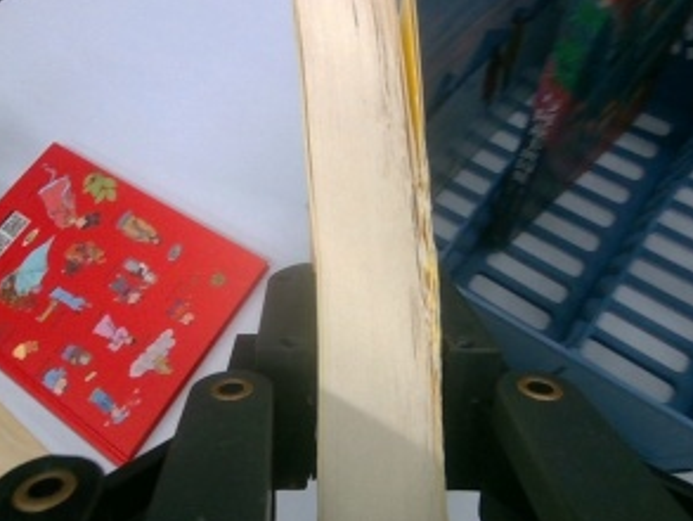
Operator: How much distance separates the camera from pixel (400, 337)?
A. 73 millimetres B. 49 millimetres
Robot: A. 73 millimetres
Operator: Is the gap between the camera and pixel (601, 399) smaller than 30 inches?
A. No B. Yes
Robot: B. Yes
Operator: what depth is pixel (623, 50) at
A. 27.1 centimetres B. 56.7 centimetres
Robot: A. 27.1 centimetres
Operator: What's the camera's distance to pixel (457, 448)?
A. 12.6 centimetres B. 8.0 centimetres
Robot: B. 8.0 centimetres
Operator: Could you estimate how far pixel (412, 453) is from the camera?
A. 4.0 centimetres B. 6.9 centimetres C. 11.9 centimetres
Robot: B. 6.9 centimetres
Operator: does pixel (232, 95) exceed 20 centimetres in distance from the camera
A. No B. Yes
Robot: B. Yes
